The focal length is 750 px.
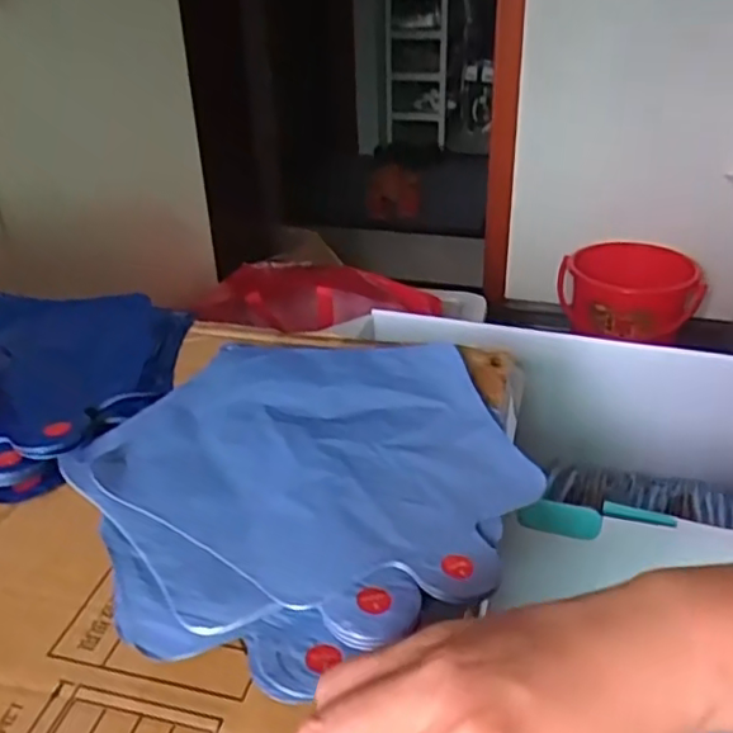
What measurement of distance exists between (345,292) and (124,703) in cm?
81.7

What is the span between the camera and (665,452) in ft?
2.513

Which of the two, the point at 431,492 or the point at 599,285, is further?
the point at 599,285

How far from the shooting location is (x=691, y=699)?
23.6 cm

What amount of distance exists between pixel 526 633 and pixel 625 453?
1.890ft

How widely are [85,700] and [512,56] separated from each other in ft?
5.304

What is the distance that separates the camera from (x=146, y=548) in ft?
1.224

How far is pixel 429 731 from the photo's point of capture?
0.735ft

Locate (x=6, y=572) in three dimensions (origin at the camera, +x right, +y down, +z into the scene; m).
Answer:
(-0.176, 0.101, 0.369)

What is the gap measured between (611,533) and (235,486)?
27.5 centimetres

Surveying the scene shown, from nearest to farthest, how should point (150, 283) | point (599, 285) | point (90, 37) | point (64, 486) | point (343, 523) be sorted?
1. point (343, 523)
2. point (64, 486)
3. point (90, 37)
4. point (150, 283)
5. point (599, 285)

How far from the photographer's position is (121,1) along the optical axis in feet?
3.607

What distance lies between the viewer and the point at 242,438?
451 millimetres

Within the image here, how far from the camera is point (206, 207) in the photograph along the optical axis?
52.72 inches

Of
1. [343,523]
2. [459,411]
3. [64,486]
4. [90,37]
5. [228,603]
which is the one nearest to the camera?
[228,603]

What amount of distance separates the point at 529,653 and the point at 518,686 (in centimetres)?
1.3

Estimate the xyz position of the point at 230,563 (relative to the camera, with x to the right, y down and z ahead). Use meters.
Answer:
(-0.065, 0.094, 0.358)

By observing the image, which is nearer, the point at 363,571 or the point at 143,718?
the point at 143,718

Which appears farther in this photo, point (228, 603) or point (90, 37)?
point (90, 37)

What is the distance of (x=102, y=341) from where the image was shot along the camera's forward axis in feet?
1.777

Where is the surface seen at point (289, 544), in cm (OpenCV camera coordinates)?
(-3.7, 8.6, 36.3)

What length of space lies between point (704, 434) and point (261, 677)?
57.6cm

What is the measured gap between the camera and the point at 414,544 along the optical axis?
36.3cm
